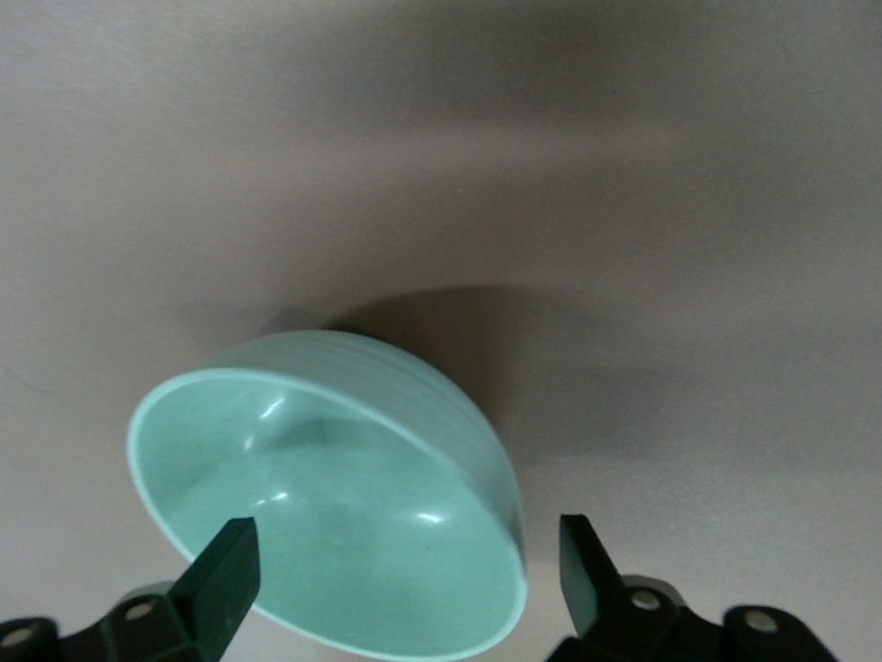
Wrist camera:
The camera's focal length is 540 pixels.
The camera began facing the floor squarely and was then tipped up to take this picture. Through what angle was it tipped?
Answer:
37°.
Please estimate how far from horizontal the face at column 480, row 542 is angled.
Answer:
64°.
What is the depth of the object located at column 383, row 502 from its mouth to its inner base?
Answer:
50 mm.
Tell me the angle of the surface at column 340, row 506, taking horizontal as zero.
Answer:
33°.
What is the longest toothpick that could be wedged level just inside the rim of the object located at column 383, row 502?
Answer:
128 mm.
